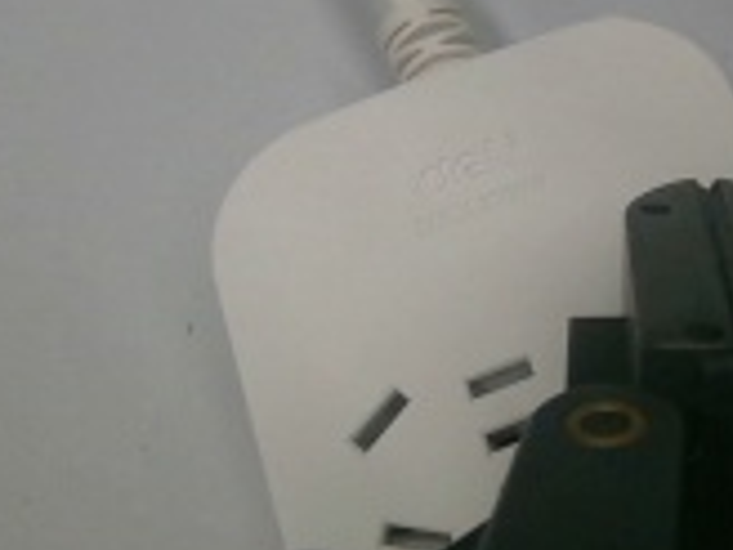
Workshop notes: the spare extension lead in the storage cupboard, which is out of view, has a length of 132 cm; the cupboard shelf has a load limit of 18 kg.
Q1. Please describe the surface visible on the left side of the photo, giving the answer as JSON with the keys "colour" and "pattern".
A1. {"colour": "light grey", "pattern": "plain"}

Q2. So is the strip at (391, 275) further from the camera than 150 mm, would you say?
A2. no

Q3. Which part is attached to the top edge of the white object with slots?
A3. A white cable with a ribbed sleeve

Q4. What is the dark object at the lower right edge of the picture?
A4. It appears to be part of the gripper.

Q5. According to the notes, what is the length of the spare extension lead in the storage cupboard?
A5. 132 cm

